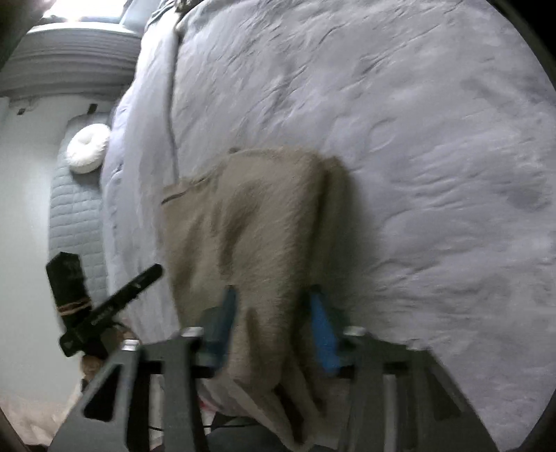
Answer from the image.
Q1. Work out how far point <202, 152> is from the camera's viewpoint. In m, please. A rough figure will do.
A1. 0.30 m

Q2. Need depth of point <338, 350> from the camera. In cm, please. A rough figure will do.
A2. 7 cm

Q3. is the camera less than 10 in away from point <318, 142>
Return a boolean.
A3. true

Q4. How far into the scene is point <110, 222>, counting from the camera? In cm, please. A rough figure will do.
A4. 73 cm

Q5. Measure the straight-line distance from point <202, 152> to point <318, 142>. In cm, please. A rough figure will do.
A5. 20 cm

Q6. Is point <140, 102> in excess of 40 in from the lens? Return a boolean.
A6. false

